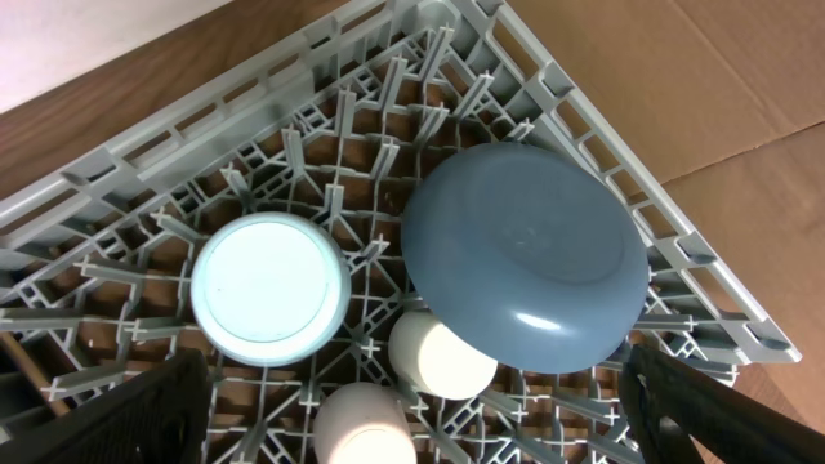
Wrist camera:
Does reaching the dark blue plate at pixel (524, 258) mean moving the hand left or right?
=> Right
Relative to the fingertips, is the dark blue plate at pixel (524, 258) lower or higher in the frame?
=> Higher
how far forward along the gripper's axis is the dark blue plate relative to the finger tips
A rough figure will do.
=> 17 centimeters
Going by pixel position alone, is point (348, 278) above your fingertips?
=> Yes
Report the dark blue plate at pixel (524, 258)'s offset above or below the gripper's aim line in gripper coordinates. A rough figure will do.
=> Down 6 centimeters
